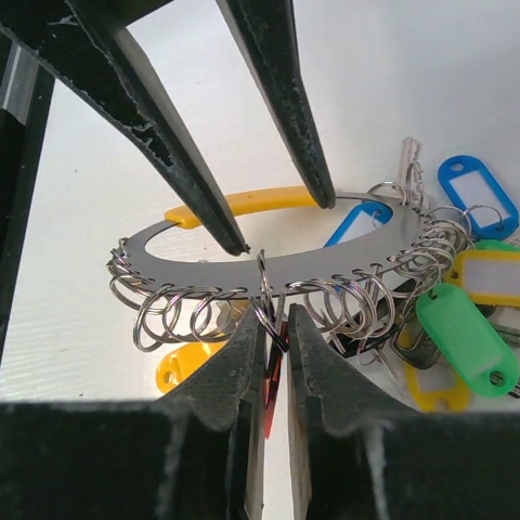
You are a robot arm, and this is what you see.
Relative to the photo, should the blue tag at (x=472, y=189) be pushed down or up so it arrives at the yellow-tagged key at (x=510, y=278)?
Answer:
down
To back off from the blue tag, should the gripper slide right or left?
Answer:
left
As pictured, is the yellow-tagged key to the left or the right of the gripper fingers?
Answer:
right
